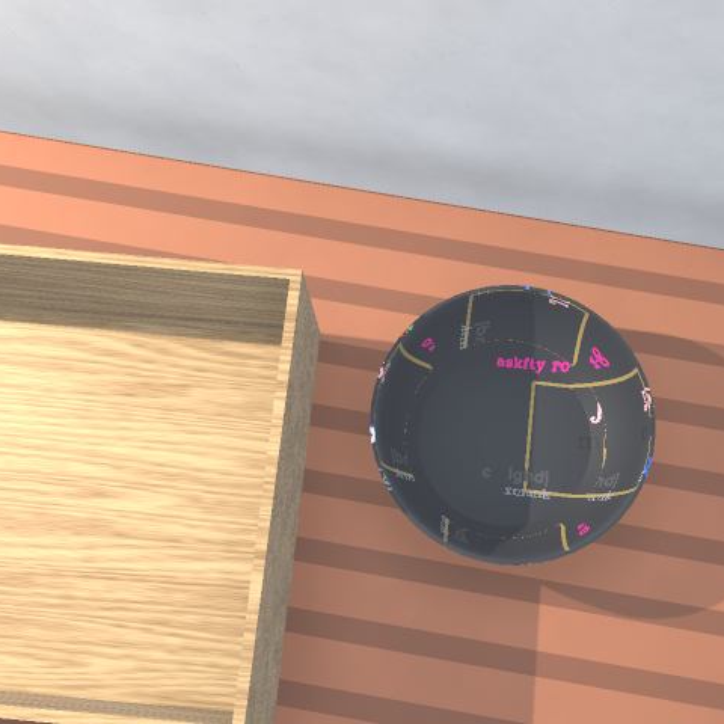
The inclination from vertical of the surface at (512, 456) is 90°.
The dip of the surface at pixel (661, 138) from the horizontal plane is 90°.
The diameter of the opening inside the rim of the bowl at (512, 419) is 131mm.
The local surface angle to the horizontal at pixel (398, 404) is 56°.
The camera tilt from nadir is 16°.
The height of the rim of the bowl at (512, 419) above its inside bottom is 46mm.
